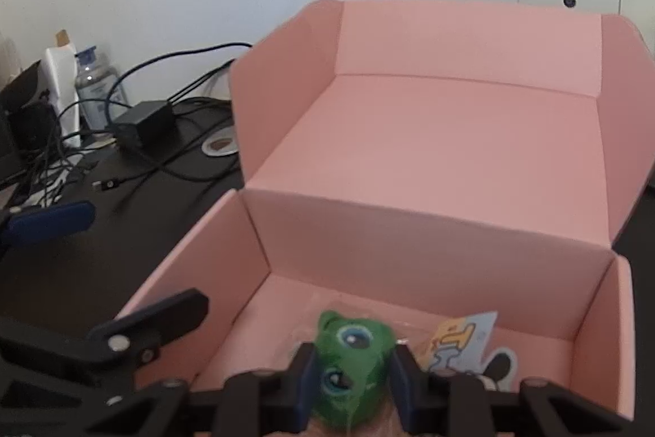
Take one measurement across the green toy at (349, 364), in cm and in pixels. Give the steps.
Real size ≈ 4.3 cm
Endpoints: (337, 429), (359, 319)
Size in pixels = √((359 − 337)² + (429 − 319)²) = 112 px
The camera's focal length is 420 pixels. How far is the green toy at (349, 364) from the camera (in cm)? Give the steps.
Depth = focal length × real size ÷ size in pixels = 420 × 4.3 ÷ 112 = 16.1 cm
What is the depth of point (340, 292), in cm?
21.3
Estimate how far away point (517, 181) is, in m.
0.161
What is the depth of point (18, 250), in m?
0.303
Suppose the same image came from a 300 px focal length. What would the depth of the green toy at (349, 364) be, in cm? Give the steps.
Depth = focal length × real size ÷ size in pixels = 300 × 4.3 ÷ 112 = 11.5 cm
